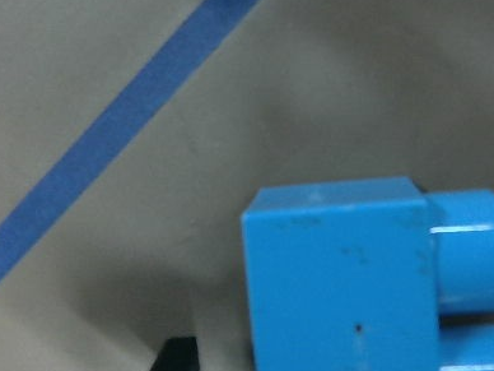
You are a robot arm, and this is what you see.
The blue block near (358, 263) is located 5cm from the end effector's fingertips.
